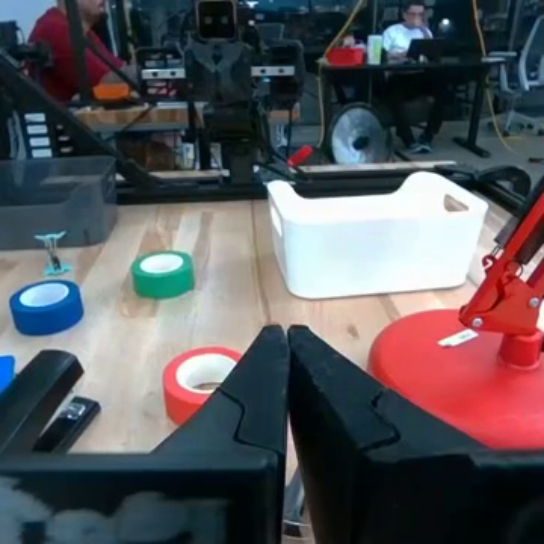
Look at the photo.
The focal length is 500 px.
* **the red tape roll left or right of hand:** left
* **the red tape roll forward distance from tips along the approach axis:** 8.3 inches
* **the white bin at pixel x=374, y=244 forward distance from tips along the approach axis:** 13.0 inches
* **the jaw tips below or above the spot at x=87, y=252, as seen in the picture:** below
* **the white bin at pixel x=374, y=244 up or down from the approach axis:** down
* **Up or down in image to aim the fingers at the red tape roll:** down
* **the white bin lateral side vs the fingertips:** right
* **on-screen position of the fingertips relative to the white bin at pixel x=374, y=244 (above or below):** below
